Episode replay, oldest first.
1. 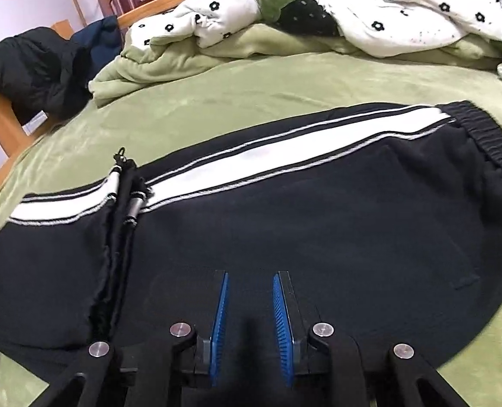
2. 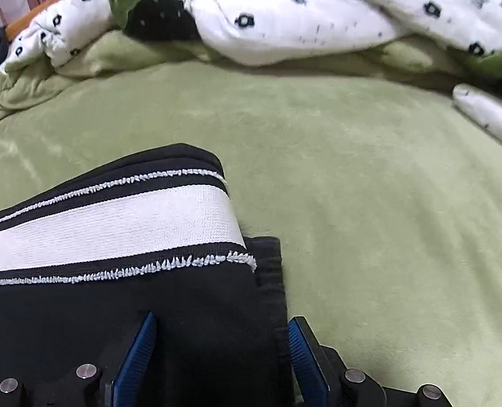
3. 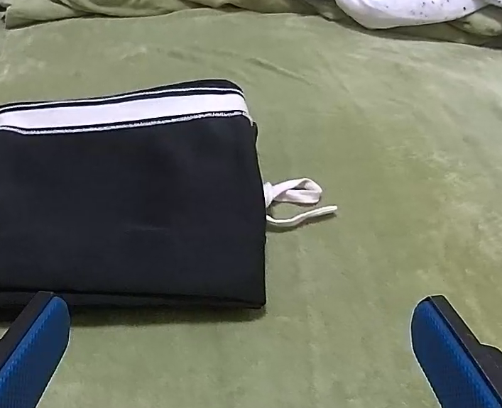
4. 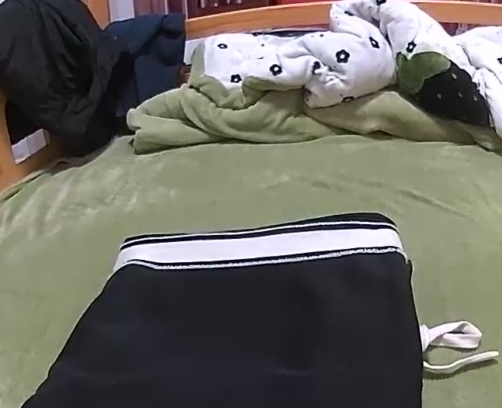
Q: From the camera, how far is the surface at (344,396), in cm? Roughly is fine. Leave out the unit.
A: 29
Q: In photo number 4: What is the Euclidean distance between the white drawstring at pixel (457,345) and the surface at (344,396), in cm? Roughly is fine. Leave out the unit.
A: 13
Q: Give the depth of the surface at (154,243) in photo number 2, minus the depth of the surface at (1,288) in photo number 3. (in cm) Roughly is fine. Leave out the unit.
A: -17
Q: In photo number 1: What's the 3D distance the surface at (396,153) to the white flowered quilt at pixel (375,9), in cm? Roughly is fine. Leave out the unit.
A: 45
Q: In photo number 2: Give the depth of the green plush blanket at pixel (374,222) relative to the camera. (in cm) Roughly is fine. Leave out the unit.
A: 18
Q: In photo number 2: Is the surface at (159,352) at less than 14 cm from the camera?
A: yes
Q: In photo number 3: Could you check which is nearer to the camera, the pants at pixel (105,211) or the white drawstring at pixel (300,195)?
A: pants
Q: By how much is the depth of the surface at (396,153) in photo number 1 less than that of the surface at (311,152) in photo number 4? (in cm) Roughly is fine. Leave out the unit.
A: 64
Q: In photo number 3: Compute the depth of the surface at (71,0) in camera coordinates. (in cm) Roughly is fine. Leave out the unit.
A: 82
